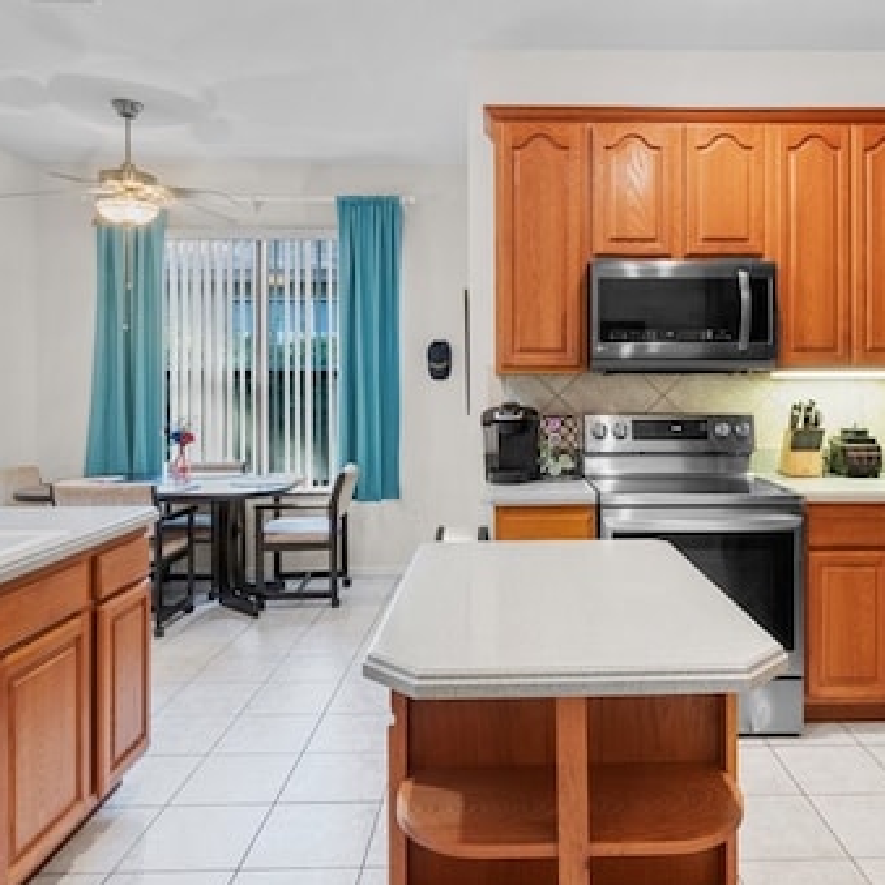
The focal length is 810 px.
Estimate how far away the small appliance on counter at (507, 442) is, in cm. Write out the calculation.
Endpoints: (509, 401), (509, 483)
Real size ~ 34.4 cm
Size in pixels = 483 - 401 = 82 px
Depth = focal length * real size / size in pixels = 810 * 34.4 / 82 = 339.8 cm
